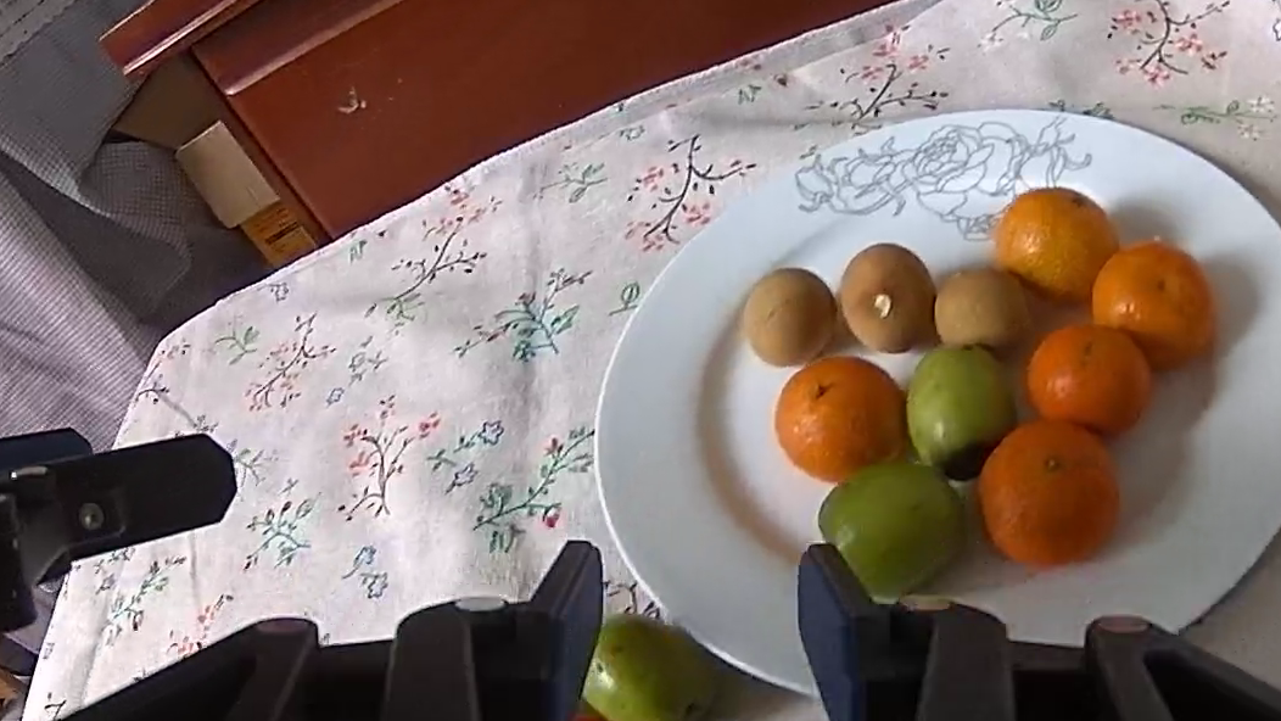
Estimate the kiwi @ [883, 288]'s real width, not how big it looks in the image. ~1.0 in
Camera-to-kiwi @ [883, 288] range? ~9.4 in
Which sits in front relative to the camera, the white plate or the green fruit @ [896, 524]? the green fruit
